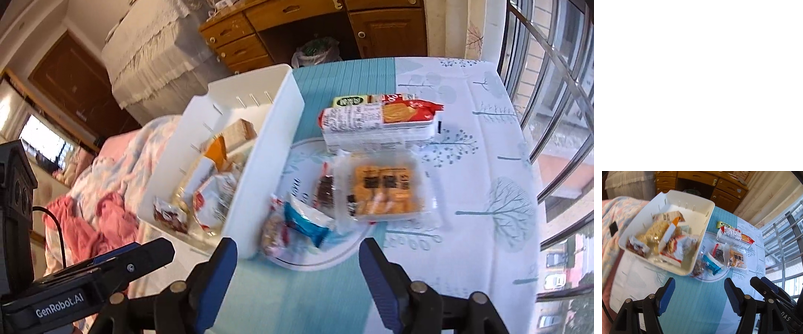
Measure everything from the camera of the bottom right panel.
Prompt: Could you tell me how far apart point (644, 235) and point (623, 263) really are in m?
Response: Around 0.133 metres.

Prompt: At what distance from the camera does point (664, 326) appear in m?
Response: It's about 0.179 metres away.

Prompt: So how far is point (698, 212) from point (664, 326) in m?
Response: 0.466 metres or so.

